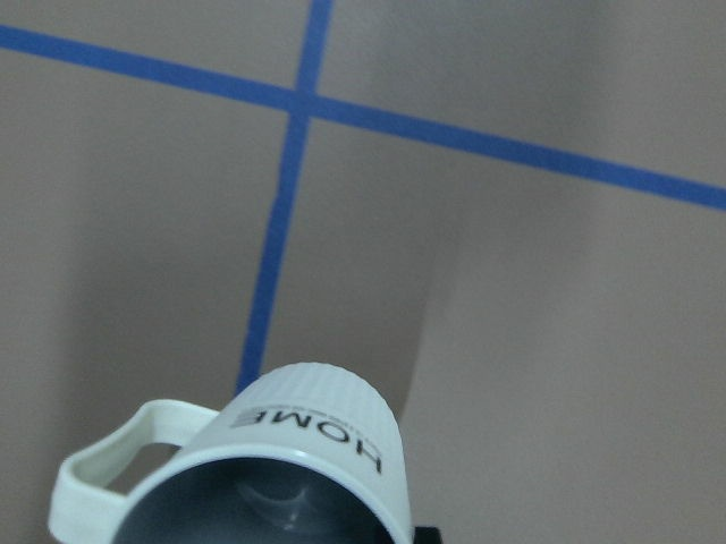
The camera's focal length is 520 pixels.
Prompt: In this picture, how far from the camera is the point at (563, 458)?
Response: I'd say 0.278 m.

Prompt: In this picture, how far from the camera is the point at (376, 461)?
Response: I'd say 0.140 m.

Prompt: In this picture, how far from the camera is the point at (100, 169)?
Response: I'd say 0.272 m.

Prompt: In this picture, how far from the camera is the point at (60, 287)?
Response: I'd say 0.274 m.

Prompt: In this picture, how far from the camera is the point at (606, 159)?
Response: I'd say 0.272 m.

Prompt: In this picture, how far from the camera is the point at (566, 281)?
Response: I'd say 0.274 m.

